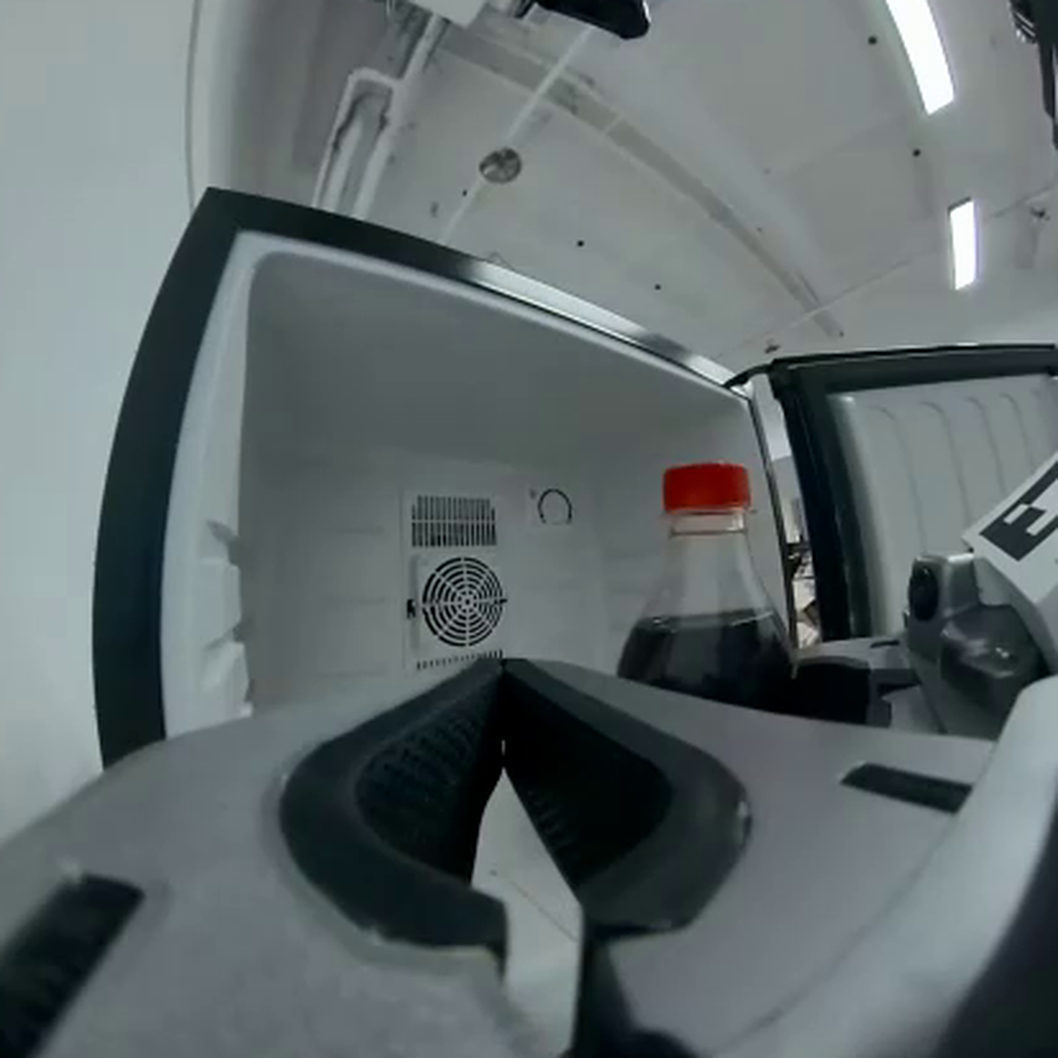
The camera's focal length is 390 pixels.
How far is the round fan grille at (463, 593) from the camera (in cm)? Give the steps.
Physical span: about 8.1 cm
Endpoints: (463, 559), (463, 646)
Apparent span = 646 - 559 = 87 px
Distance from the camera = focal length * physical span / apparent span = 390 * 8.1 / 87 = 36.3 cm
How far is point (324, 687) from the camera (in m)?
0.268
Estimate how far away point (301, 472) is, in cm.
29.8
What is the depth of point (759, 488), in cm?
28.5
